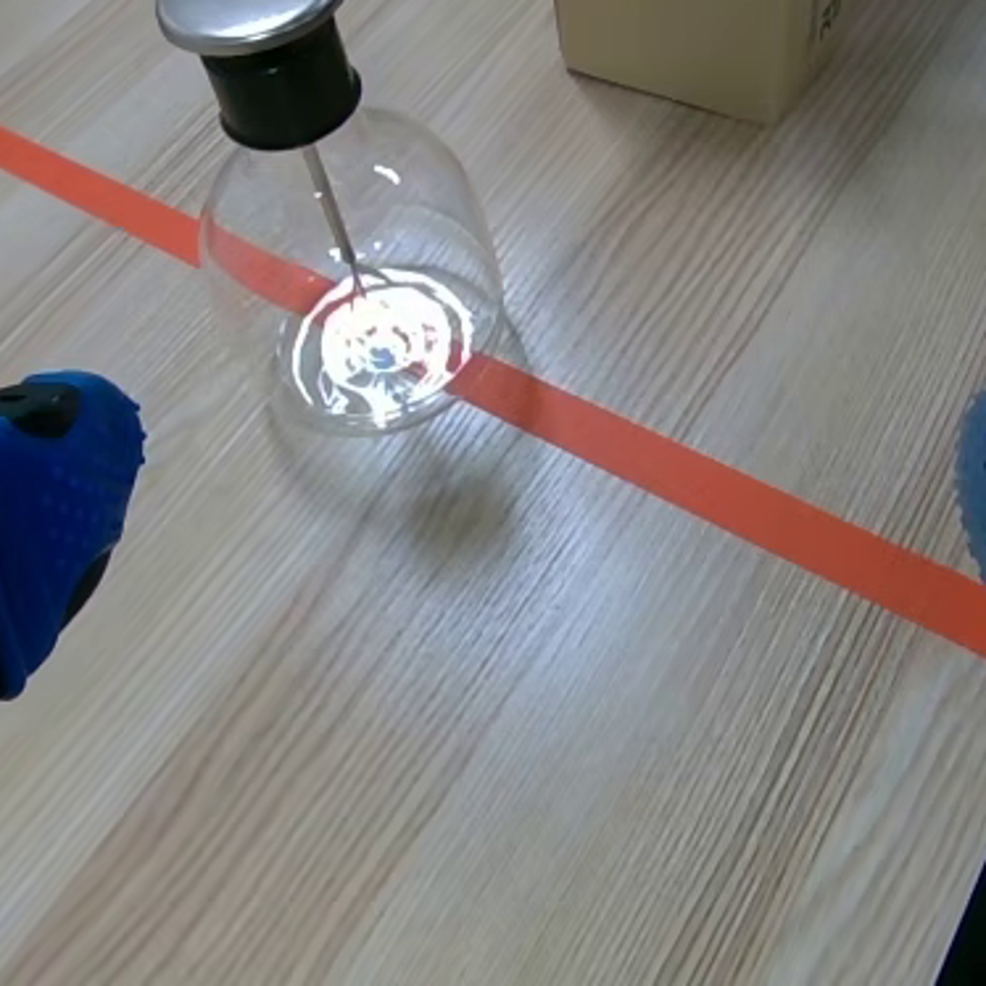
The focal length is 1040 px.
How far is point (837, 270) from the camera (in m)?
0.364
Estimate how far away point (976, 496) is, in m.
0.105
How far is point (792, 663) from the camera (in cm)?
29.2
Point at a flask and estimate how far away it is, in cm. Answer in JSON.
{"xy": [346, 249], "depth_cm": 30.6}
